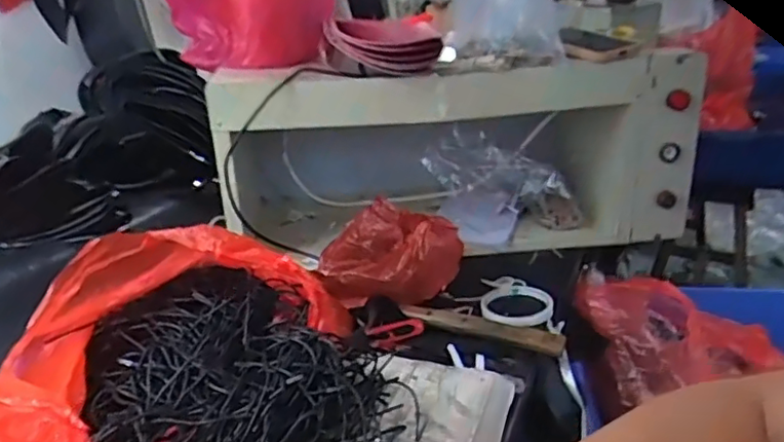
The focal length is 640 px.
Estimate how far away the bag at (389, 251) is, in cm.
82.3
